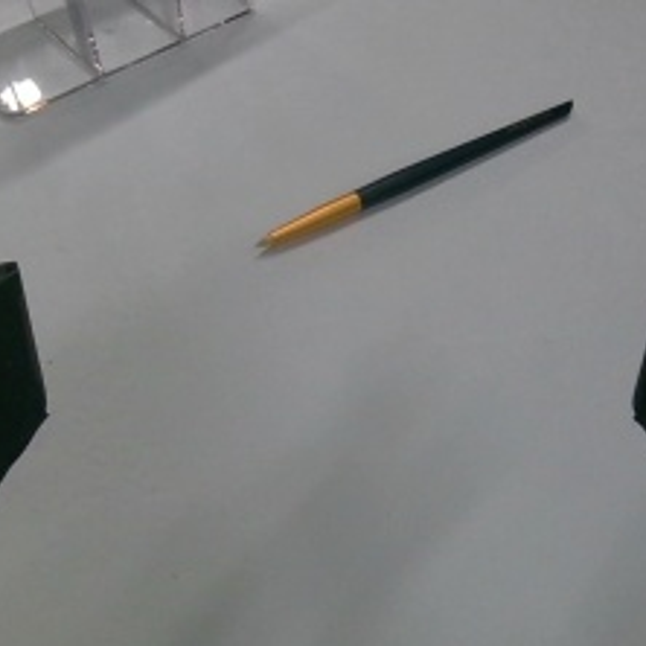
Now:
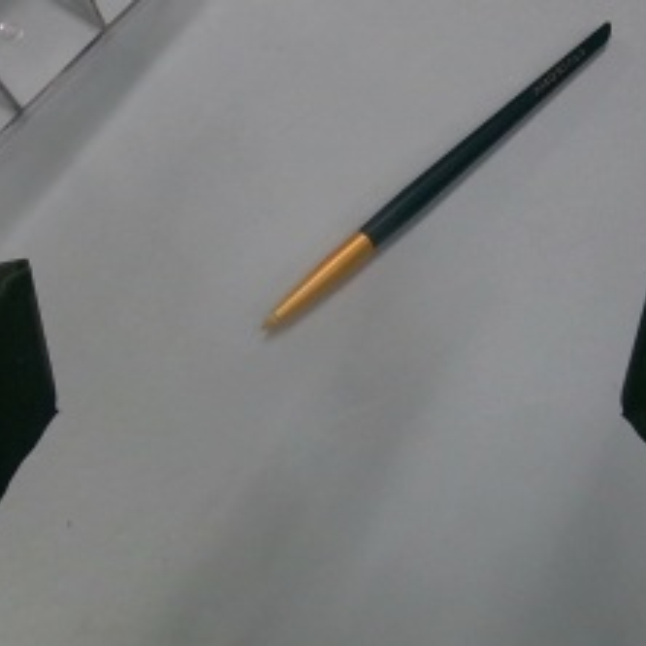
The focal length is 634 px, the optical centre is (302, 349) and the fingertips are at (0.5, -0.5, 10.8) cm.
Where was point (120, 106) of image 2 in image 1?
[180, 88]
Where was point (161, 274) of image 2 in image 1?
[183, 199]
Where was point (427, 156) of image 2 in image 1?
[417, 160]
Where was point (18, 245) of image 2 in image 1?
[69, 164]
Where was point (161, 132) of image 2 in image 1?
[208, 110]
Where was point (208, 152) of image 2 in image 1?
[242, 128]
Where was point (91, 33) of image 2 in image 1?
[170, 40]
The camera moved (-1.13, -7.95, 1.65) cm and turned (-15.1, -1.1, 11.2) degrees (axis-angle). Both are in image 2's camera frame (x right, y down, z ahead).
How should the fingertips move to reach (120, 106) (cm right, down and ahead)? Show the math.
In image 1: (180, 88)
Lens distortion: small
With the camera's turn undone = (180, 88) rotated by (15.1, 1.1, -11.2) degrees = (101, -99)
Parallax in y = -99 − 106 = -205 px
Pixels from centre = -99 − 349 = -448 px
Depth = (focal length × move down − pixels from centre × move ahead) / parallax = (634 × (-7.95) − (-448) × 1.65) / (-205) = (-5040.3 − (-739.2)) / (-205) = -4301.1 / (-205) = 21.0 cm
Right of the camera = (x − centre x) × depth / focal length = (120 − 302) × 21.0 / 634 = -6.0 cm
Down from the camera = (y − centre y) × depth / focal length = (106 − 349) × 21.0 / 634 = -8.0 cm
From the fingertips = (right, down, depth) − fingertips = (-6.0, -8.0, 21.0) − (0.5, -0.5, 10.8) = (-6.5, -7.5, 10.2) cm
Between the fingers? no
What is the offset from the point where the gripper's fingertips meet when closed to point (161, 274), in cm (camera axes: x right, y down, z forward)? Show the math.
In image 1: (183, 199)
Lens distortion: small
With the camera's turn undone = (183, 199) rotated by (15.1, 1.1, -11.2) degrees = (138, 37)
Parallax in y = 37 − 274 = -237 px
Pixels from centre = 37 − 349 = -312 px
Depth = (focal length × move down − pixels from centre × move ahead) / parallax = (634 × (-7.95) − (-312) × 1.65) / (-237) = (-5040.3 − (-514.8)) / (-237) = -4525.5 / (-237) = 19.1 cm
Right of the camera = (x − centre x) × depth / focal length = (161 − 302) × 19.1 / 634 = -4.2 cm
Down from the camera = (y − centre y) × depth / focal length = (274 − 349) × 19.1 / 634 = -2.3 cm
From the fingertips = (right, down, depth) − fingertips = (-4.2, -2.3, 19.1) − (0.5, -0.5, 10.8) = (-4.7, -1.8, 8.3) cm
Between the fingers? no
